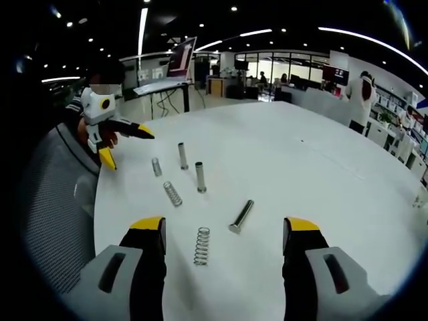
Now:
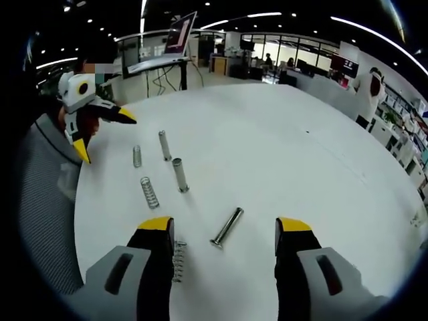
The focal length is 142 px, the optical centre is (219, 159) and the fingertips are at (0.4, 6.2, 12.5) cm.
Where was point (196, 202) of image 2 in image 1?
[214, 199]
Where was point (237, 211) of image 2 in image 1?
[249, 203]
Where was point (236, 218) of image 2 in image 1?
[248, 208]
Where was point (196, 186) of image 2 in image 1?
[212, 187]
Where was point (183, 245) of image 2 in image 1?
[206, 231]
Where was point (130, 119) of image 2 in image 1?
[149, 134]
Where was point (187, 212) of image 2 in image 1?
[206, 207]
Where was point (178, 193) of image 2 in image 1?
[197, 193]
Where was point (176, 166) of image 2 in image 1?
[198, 167]
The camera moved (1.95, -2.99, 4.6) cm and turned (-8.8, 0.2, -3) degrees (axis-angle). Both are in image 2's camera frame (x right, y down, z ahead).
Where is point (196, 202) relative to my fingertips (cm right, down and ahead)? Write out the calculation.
Match in image 1: (214, 199)
Lens distortion: small
With the camera's turn undone = (214, 199) rotated by (8.8, -0.2, 3) degrees = (212, 176)
Parallax in y = 176 - 202 = -26 px
Pixels from centre = 176 - 159 = 17 px
Depth = (focal length * move down - pixels from centre * move ahead) / parallax = (142 * (-2.99) - 17 * 4.6) / (-26) = (-424.58 - 78.2) / (-26) = -502.78 / (-26) = 19.3 cm
Right of the camera: about -3.1 cm
Down from the camera: about 6.2 cm
Offset = (right, down, depth) - fingertips = (-3.1, 6.2, 19.3) - (0.4, 6.2, 12.5) = (-3.5, 0.0, 6.8) cm
Would closing now pinch that exact spot? no
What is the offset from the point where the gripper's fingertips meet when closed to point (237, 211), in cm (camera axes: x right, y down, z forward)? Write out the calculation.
Match in image 1: (249, 203)
Lens distortion: small
With the camera's turn undone = (249, 203) rotated by (8.8, -0.2, 3) degrees = (246, 181)
Parallax in y = 181 - 211 = -30 px
Pixels from centre = 181 - 159 = 22 px
Depth = (focal length * move down - pixels from centre * move ahead) / parallax = (142 * (-2.99) - 22 * 4.6) / (-30) = (-424.58 - 101.2) / (-30) = -525.78 / (-30) = 17.5 cm
Right of the camera: about 2.4 cm
Down from the camera: about 6.8 cm
Offset = (right, down, depth) - fingertips = (2.4, 6.8, 17.5) - (0.4, 6.2, 12.5) = (2.0, 0.6, 5.0) cm
Would closing now pinch that exact spot? no
